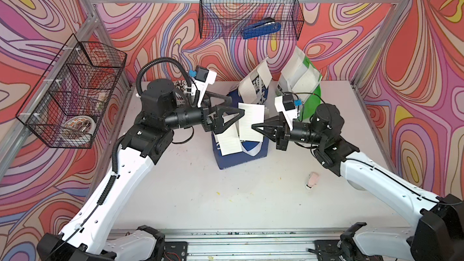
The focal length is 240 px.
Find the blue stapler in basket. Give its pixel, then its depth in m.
(268, 24), 0.902 m
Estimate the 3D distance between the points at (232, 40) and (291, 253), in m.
0.857
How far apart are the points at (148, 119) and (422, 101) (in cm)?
89.6
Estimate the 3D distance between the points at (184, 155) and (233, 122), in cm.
48.8
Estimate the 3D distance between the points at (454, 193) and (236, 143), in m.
0.671
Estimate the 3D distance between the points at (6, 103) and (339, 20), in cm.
116.0
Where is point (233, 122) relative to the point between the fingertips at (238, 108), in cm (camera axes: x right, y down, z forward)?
-1.3, 3.2, -5.3
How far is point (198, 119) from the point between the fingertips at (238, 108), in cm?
11.0
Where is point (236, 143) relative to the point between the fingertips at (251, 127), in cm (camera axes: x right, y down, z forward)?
-3.8, 6.2, 12.2
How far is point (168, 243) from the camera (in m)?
0.763
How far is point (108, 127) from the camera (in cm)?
108.6
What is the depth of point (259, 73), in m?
0.958
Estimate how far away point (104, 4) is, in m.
0.940
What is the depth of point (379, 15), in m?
0.984
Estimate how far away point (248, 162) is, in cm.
94.6
